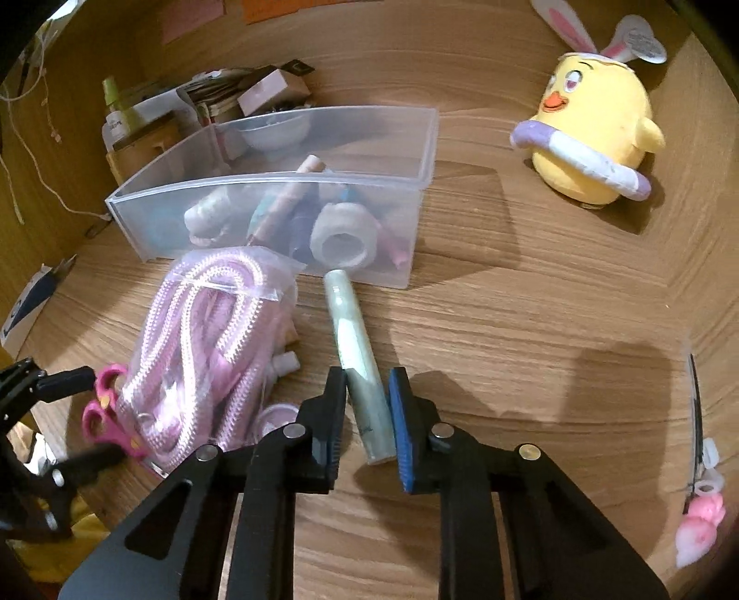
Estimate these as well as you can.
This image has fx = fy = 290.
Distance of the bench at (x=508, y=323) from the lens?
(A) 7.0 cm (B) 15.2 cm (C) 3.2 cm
B

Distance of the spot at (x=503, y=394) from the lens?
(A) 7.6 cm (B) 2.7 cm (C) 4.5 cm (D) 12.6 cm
D

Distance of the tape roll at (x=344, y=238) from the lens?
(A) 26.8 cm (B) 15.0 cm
B

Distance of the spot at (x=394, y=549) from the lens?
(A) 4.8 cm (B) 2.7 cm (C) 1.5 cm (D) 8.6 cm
D

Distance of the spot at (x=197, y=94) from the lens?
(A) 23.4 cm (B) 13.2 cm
A

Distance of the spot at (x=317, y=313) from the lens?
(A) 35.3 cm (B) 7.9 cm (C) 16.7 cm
C

